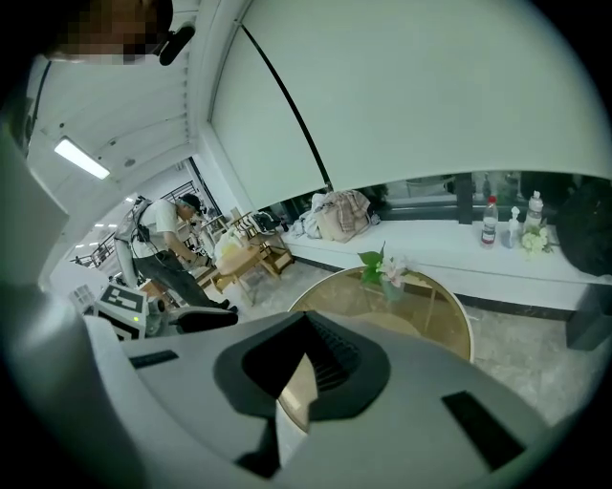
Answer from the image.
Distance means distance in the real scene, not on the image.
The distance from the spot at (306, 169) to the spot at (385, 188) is 666 millimetres.
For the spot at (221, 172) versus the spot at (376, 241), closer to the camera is the spot at (376, 241).
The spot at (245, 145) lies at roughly 1548 millimetres from the camera.
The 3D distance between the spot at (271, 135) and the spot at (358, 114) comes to 865 millimetres.
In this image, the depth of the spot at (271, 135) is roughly 1152 millimetres.
